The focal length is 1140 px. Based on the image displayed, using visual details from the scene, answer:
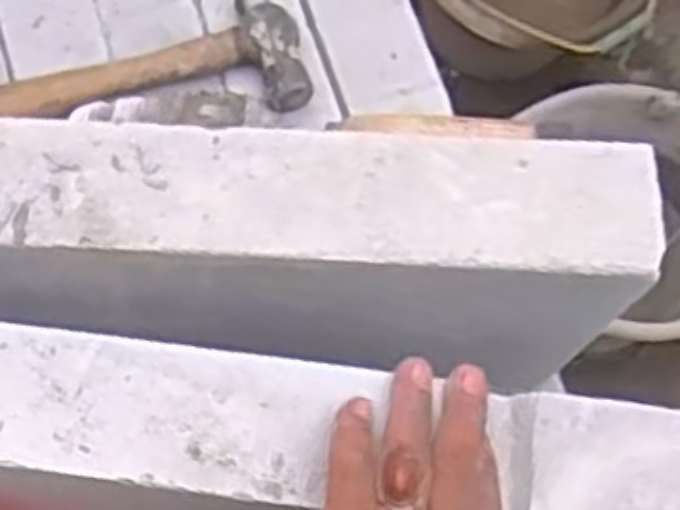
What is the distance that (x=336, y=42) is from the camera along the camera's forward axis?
2.837 ft

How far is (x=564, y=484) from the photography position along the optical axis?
548 millimetres

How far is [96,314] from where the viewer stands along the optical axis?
0.620 metres

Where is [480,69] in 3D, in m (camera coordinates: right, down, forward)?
(0.165, -0.226, 1.487)

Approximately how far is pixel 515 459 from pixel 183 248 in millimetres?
189

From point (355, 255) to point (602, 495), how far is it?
0.527ft

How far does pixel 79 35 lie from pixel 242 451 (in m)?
0.419

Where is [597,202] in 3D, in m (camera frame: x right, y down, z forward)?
(0.124, -0.024, 0.605)

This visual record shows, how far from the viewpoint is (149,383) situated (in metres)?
0.536

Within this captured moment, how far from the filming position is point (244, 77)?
83.6cm

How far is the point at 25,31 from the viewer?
2.695 ft

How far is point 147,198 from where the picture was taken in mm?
572

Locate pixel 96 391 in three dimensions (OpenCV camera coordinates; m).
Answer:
(-0.116, 0.065, 0.529)

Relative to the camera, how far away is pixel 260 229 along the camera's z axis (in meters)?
0.576

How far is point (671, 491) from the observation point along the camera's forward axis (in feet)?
1.814
